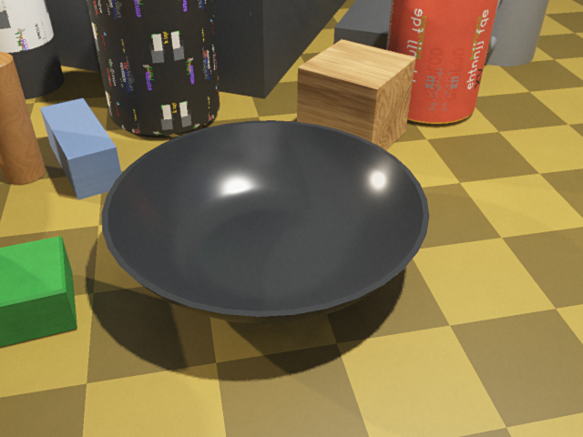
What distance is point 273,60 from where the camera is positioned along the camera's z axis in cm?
48.8

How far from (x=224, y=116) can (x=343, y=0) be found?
0.292 metres

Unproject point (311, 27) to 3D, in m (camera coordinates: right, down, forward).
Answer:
(0.019, -0.183, 0.571)

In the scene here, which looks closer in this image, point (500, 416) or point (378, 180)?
point (500, 416)

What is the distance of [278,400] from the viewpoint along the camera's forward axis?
25.9cm

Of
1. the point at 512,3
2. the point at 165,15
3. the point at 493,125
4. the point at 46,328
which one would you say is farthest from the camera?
the point at 512,3

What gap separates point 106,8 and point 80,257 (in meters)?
0.161

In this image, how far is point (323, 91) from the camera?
1.290 ft

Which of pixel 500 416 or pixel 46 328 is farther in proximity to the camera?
pixel 46 328

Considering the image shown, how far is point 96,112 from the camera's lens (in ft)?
1.529

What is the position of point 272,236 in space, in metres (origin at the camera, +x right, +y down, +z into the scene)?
(-0.011, 0.010, 0.341)

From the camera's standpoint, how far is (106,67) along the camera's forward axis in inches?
16.13

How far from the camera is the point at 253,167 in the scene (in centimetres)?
37.3

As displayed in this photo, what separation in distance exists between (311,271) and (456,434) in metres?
0.110

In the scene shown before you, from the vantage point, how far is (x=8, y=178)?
38.4 cm

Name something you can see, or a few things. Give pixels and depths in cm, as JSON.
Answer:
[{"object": "cube", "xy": [357, 91], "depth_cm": 37.9}, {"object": "block", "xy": [82, 147], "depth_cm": 36.6}]

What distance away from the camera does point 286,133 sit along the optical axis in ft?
1.227

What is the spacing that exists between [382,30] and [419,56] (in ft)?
0.323
